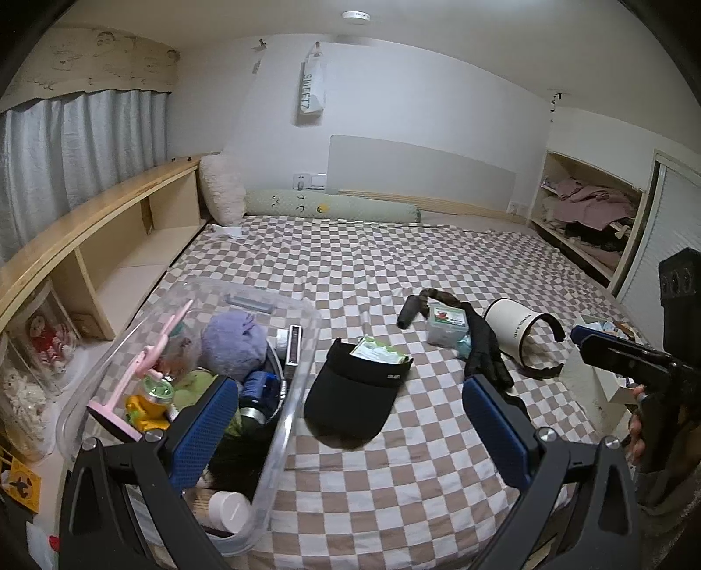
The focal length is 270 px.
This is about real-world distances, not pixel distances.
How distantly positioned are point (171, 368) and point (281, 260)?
0.648 metres

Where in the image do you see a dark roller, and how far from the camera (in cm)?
(407, 309), 72.6 cm

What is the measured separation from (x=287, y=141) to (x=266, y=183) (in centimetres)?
25.0

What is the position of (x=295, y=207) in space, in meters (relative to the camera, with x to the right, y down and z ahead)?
(-0.254, -0.449, 1.228)

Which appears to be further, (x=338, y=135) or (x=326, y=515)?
(x=338, y=135)

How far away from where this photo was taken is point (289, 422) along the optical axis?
0.255 meters

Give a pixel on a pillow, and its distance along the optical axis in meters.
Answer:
(221, 195), 0.971 meters

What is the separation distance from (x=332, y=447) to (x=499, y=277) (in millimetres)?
931

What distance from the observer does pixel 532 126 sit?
112.5 centimetres

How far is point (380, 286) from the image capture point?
2.775 ft

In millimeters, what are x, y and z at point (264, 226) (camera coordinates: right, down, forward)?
(-366, -323, 1113)

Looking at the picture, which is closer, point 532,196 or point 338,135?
point 338,135

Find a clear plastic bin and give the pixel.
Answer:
[287,421]

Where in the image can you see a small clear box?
[445,324]

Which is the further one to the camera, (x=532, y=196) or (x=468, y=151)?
(x=532, y=196)

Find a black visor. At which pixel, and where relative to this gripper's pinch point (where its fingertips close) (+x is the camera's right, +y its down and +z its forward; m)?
(355,394), offset (0.013, 0.133, 0.329)

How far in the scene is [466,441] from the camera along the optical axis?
17.09 inches

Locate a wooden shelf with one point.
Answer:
(101, 245)

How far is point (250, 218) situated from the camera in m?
1.163

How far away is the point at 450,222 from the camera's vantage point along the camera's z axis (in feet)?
4.505

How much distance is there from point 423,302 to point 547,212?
55.53 inches

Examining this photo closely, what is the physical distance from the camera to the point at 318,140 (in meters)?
1.167

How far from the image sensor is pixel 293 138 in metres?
1.146
